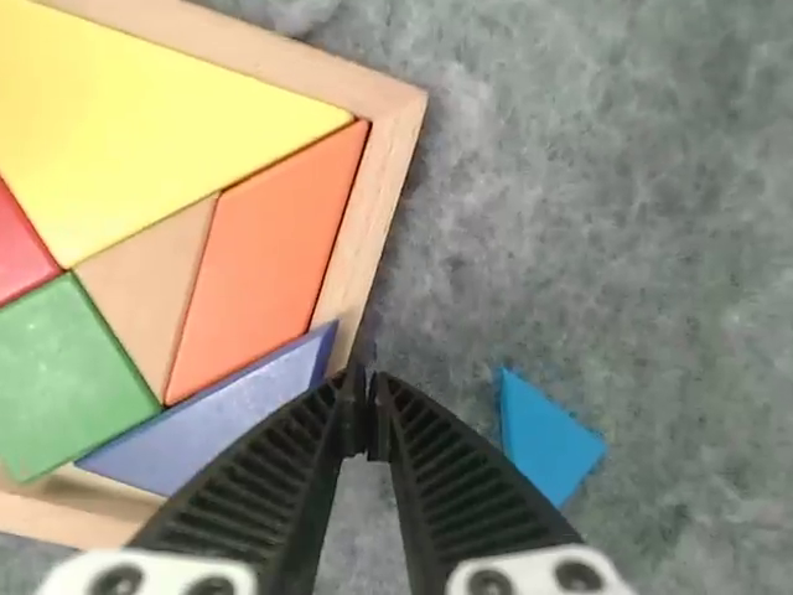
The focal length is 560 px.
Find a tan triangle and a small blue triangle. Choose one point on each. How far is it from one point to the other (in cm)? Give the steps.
Tan triangle: pixel (143, 291), depth ≈ 12.1 cm
Small blue triangle: pixel (544, 435), depth ≈ 13.6 cm
Gap across the image ≈ 9.7 cm
Depth gap = 13.6 - 12.1 = 1.5 cm
Distance = sqrt(gap across the image^2 + depth gap^2) = sqrt(9.7^2 + 1.5^2) = 9.8 cm
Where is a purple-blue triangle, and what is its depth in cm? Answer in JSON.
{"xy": [211, 417], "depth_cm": 12.5}
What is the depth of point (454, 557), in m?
0.079
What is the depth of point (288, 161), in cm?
11.9
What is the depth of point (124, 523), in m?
0.128
